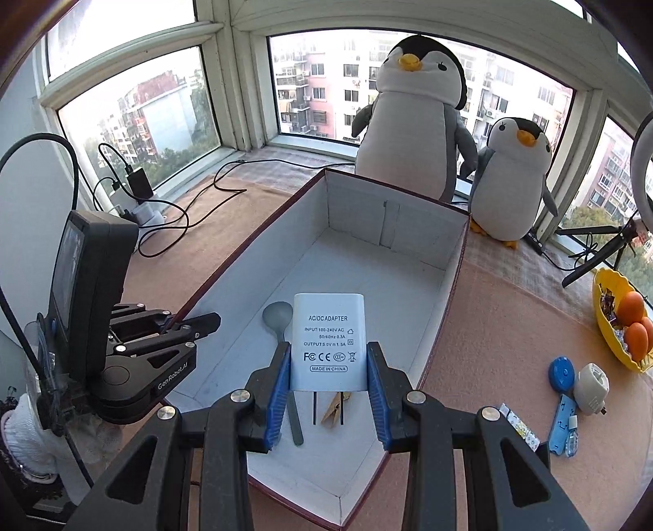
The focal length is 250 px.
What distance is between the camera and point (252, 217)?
15.81 inches

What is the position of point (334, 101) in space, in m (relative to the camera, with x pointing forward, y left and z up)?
(0.459, -0.015, 0.409)

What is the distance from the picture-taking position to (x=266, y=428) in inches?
2.59

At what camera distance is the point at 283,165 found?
1.689ft

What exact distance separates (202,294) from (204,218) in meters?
0.267

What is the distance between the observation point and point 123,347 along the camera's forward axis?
0.115m

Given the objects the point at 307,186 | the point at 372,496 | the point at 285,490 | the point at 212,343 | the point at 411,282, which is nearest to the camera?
the point at 285,490

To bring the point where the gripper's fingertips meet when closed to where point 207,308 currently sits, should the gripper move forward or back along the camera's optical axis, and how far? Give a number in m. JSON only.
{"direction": "forward", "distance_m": 0.078}

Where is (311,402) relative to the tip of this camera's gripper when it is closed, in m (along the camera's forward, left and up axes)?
(0.101, 0.017, -0.081)

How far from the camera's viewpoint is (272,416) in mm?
71

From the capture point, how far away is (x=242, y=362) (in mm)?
255

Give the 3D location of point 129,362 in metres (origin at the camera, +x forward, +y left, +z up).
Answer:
(0.106, 0.113, -0.045)

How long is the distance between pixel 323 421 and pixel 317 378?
0.147 meters

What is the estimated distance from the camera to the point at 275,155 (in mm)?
545

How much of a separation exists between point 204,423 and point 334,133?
61.7 centimetres

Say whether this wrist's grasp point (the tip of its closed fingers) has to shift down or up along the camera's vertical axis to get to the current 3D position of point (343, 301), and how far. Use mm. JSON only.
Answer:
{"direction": "up", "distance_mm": 28}

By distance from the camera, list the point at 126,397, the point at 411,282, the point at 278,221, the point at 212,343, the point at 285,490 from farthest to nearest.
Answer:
the point at 411,282
the point at 278,221
the point at 212,343
the point at 285,490
the point at 126,397

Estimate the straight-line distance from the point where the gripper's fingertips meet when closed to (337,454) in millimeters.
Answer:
142

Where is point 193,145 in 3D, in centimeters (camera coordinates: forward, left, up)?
(49.4, 33.2, 34.3)

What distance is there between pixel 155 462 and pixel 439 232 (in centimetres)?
31.9

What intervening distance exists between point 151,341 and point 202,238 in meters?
0.283

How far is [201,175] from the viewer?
1.671 feet

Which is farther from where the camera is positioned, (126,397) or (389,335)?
(389,335)

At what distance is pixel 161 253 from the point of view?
36.5 centimetres

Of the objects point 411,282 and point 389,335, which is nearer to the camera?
point 389,335

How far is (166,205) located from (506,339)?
646 mm

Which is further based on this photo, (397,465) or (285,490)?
(397,465)
